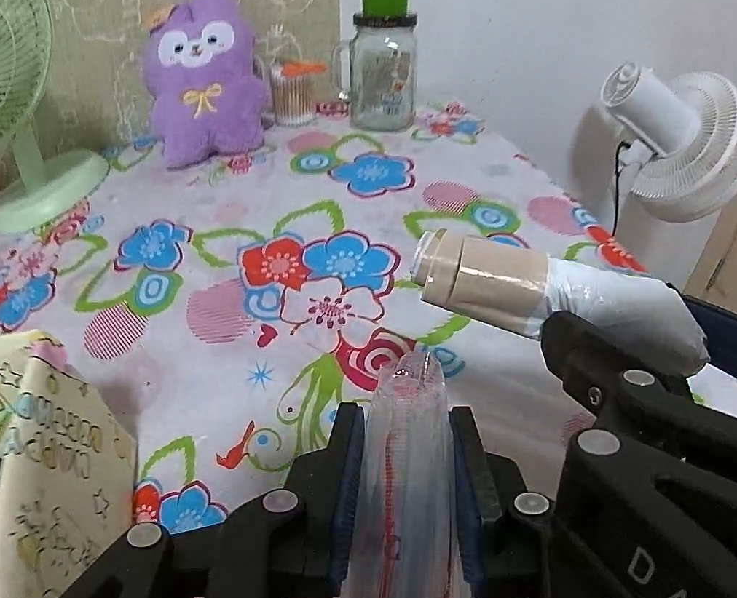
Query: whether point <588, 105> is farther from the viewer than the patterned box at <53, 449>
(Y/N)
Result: Y
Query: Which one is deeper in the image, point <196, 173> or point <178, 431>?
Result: point <196, 173>
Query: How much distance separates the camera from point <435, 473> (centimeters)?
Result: approximately 10.2 cm
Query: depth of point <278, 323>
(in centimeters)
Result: approximately 28.7 cm
